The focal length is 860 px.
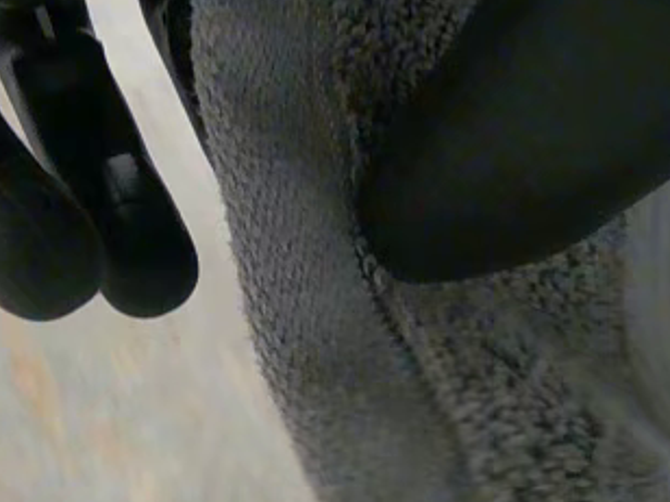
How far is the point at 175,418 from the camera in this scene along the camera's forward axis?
50.6 cm

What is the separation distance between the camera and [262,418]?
51.0 cm

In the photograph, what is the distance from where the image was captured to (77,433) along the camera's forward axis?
1.639 ft

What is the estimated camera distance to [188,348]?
1.698 feet

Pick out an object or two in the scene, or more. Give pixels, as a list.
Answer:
- towel [460,442]
